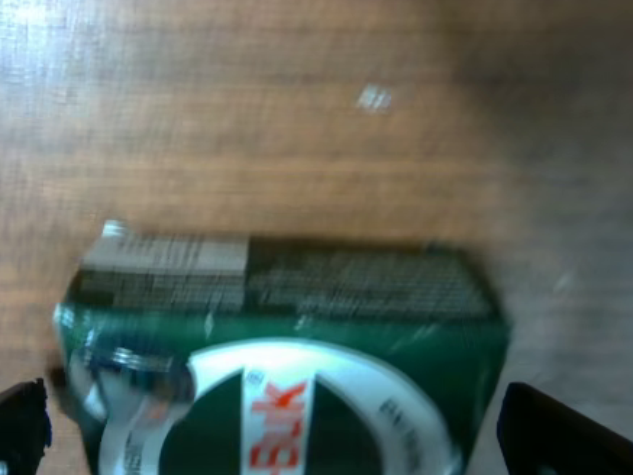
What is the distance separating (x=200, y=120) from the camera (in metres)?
0.074

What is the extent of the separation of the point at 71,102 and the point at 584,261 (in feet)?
0.308

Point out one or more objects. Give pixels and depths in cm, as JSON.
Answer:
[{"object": "white oval label", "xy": [277, 361], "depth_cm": 6.4}]

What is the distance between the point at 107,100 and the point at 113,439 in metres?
0.052

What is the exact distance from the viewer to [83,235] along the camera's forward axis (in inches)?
3.22

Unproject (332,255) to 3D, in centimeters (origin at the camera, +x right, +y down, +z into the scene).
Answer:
(0.2, 0.3, 7.8)

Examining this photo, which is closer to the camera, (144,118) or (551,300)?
(144,118)

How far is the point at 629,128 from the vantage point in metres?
0.080

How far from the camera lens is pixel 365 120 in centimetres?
7.6

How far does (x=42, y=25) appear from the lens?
6.6cm

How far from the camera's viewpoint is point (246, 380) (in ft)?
0.212

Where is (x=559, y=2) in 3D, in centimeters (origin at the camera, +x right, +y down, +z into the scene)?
(3.5, -3.4, 7.0)

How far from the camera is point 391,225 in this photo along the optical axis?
0.085 meters

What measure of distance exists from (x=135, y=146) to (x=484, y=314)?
6.0 cm

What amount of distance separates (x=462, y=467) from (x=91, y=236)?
7.4 cm

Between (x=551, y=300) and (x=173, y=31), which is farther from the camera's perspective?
(x=551, y=300)

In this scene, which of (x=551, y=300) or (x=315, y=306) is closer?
(x=315, y=306)

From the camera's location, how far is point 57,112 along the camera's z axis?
72 millimetres
